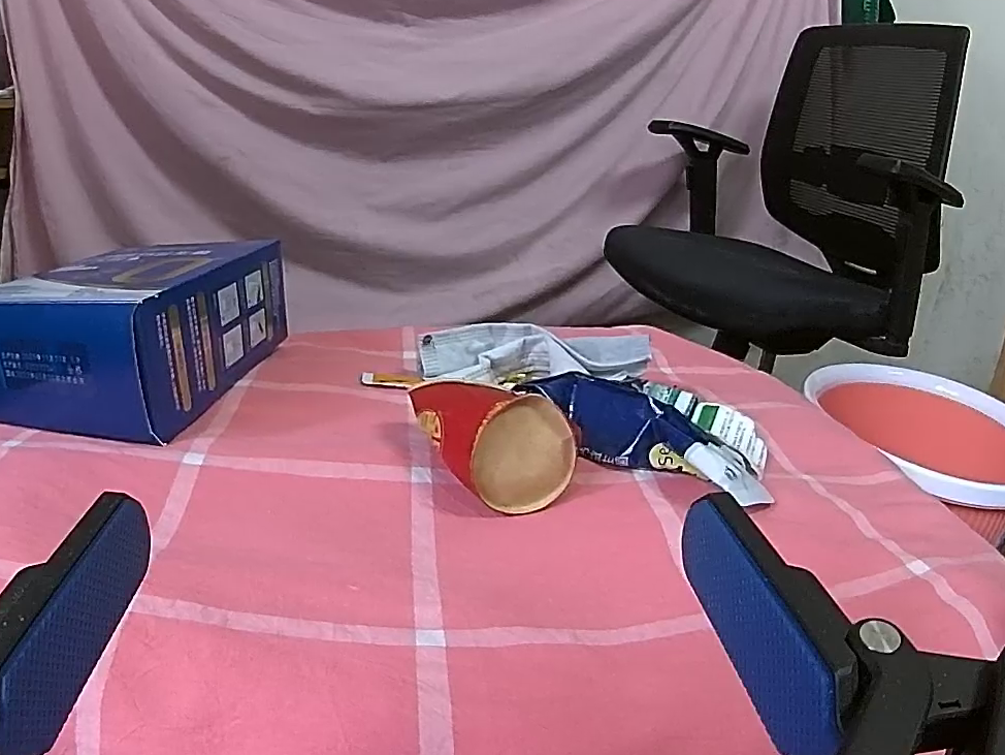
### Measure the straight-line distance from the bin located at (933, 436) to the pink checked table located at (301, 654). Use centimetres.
Around 66.9 centimetres

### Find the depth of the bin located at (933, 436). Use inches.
Around 19.4 inches

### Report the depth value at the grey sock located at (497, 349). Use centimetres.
Around 41.6 centimetres

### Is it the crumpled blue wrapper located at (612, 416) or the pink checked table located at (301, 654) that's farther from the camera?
The crumpled blue wrapper

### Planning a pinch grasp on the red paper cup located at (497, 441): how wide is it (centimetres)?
Around 4.8 centimetres

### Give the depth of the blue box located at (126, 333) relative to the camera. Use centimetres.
Around 27.5 centimetres

